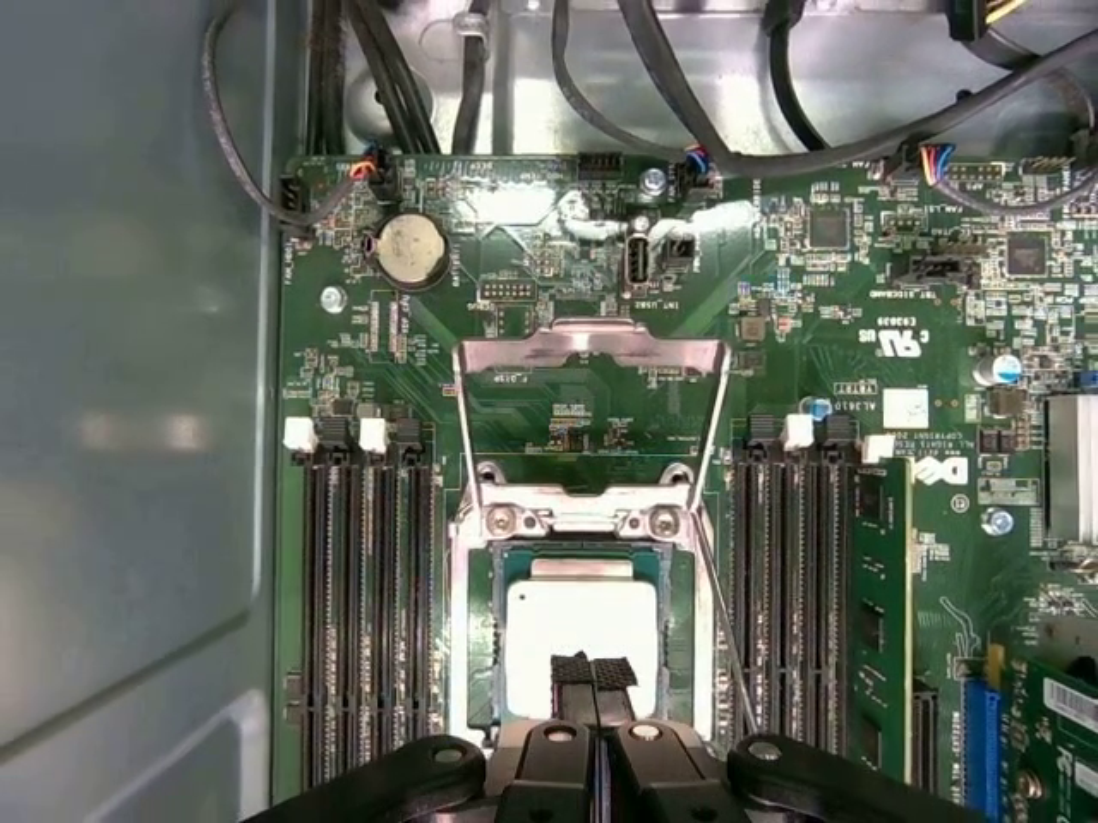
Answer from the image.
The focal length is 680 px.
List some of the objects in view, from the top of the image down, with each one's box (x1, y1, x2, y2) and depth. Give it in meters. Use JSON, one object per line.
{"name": "black cable", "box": [357, 0, 441, 154], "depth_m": 0.210}
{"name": "black cable", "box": [451, 0, 489, 154], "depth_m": 0.217}
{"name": "black cable", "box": [345, 0, 420, 153], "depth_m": 0.213}
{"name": "black cable", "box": [619, 0, 1098, 178], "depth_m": 0.142}
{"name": "black cable", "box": [618, 0, 733, 173], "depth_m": 0.143}
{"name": "black cable", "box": [321, 0, 345, 154], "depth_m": 0.219}
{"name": "black cable", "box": [201, 3, 355, 228], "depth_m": 0.161}
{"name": "black cable", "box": [769, 24, 829, 151], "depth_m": 0.203}
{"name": "green expansion card", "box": [274, 154, 1098, 820], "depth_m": 0.190}
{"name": "black cable", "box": [933, 173, 1098, 218], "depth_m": 0.183}
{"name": "metal CPU socket bracket", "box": [448, 319, 731, 741], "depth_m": 0.194}
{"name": "black RAM slot", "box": [817, 453, 849, 753], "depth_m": 0.193}
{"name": "black RAM slot", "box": [407, 465, 432, 739], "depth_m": 0.197}
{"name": "black RAM slot", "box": [371, 465, 400, 758], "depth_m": 0.196}
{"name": "black RAM slot", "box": [302, 465, 326, 789], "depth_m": 0.196}
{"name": "black RAM slot", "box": [779, 465, 805, 739], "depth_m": 0.194}
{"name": "black RAM slot", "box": [340, 466, 367, 770], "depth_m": 0.195}
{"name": "blue connector slot", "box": [964, 679, 1002, 823], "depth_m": 0.187}

